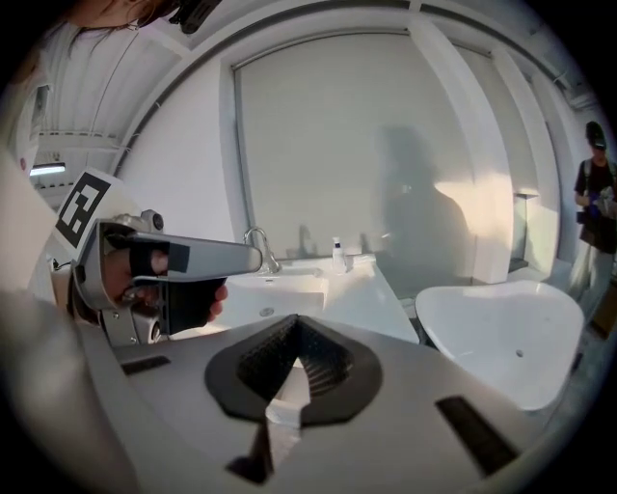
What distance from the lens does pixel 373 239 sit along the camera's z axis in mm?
755

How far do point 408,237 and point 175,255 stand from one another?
0.913 metres

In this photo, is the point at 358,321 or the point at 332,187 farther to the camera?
the point at 332,187

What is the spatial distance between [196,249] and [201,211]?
1014mm

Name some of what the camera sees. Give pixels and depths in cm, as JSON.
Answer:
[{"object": "faucet", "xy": [269, 260], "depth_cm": 69.7}]

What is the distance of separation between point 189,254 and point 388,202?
84.7 centimetres

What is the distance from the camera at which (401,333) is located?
22.7 centimetres

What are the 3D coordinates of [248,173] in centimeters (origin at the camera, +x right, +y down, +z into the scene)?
(-36.2, -47.4, 86.1)

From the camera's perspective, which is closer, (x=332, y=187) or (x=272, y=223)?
(x=332, y=187)

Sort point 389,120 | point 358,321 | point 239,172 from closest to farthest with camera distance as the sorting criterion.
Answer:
point 358,321 → point 389,120 → point 239,172

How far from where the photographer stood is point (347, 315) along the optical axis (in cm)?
35.3

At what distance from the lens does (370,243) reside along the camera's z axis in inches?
30.08

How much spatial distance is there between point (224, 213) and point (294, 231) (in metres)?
0.438

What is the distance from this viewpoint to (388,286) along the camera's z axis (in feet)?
1.371

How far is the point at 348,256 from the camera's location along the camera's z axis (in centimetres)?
67.2

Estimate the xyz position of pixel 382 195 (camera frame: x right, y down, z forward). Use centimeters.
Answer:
(42.0, -26.8, 69.8)

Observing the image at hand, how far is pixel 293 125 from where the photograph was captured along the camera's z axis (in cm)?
73.0

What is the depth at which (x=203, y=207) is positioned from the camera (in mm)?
836
